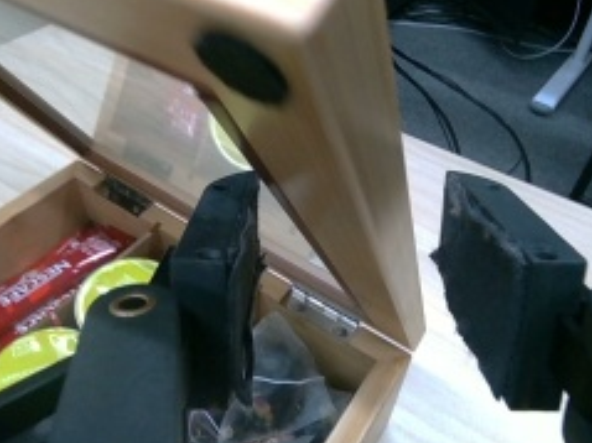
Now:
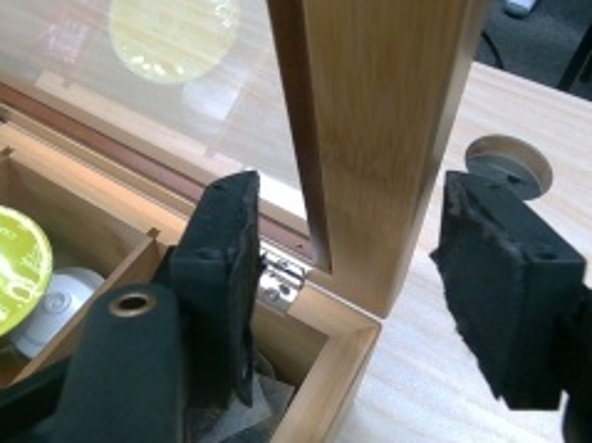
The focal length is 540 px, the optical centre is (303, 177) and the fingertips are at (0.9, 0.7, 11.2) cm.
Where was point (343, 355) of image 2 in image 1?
[384, 374]
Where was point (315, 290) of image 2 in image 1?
[367, 330]
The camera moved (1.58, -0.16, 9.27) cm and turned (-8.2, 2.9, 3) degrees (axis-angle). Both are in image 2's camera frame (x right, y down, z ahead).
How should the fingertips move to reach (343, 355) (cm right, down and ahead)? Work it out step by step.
Same point in image 1: (384, 374)
Lens distortion: small
Corrected for the turn = (384, 374) rotated by (8.2, -2.9, -3) degrees = (361, 286)
Shift in y = 286 - 355 = -69 px
Pixels from centre = 286 - 177 = 109 px
Depth = (focal length × move down - pixels from centre × move ahead) / shift = (540 × (-0.16) - 109 × 9.27) / (-69) = (-86.4 - 1010.43) / (-69) = -1096.83 / (-69) = 15.9 cm
Right of the camera = (x - centre x) × depth / focal length = (343 - 303) × 15.9 / 540 = 1.2 cm
Down from the camera = (y - centre y) × depth / focal length = (355 - 177) × 15.9 / 540 = 5.2 cm
From the fingertips = (right, down, depth) - fingertips = (1.2, 5.2, 15.9) - (0.9, 0.7, 11.2) = (0.3, 4.5, 4.7) cm
Would the fingertips close on that exact spot? no
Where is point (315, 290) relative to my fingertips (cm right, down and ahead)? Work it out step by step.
Same point in image 1: (367, 330)
Lens distortion: small
Corrected for the turn = (367, 330) rotated by (8.2, -2.9, -3) degrees = (344, 246)
Shift in y = 246 - 290 = -44 px
Pixels from centre = 246 - 177 = 69 px
Depth = (focal length × move down - pixels from centre × move ahead) / shift = (540 × (-0.16) - 69 × 9.27) / (-44) = (-86.4 - 639.63) / (-44) = -726.03 / (-44) = 16.5 cm
Right of the camera = (x - centre x) × depth / focal length = (315 - 303) × 16.5 / 540 = 0.4 cm
Down from the camera = (y - centre y) × depth / focal length = (290 - 177) × 16.5 / 540 = 3.5 cm
From the fingertips = (right, down, depth) - fingertips = (0.4, 3.5, 16.5) - (0.9, 0.7, 11.2) = (-0.5, 2.8, 5.3) cm
Would the fingertips close on that exact spot? no
